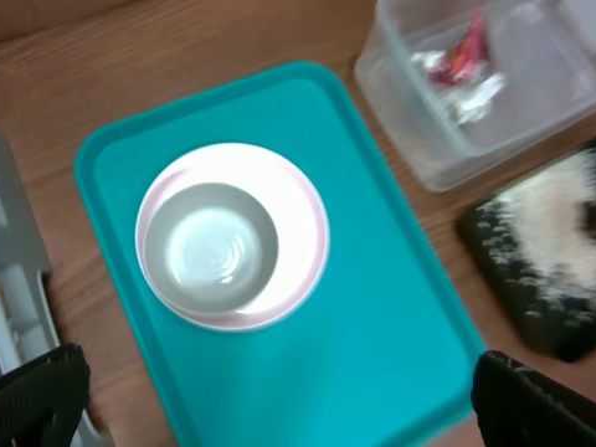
Question: What's the camera depth reading for the surface at x=335, y=353?
Answer: Roughly 40.0 centimetres.

Question: Which sits in front relative to the camera, the surface at x=251, y=314 or the surface at x=339, y=47?
Answer: The surface at x=251, y=314.

Question: how far away is the surface at x=291, y=129 from the surface at x=335, y=353
Answer: Roughly 24.4 centimetres.

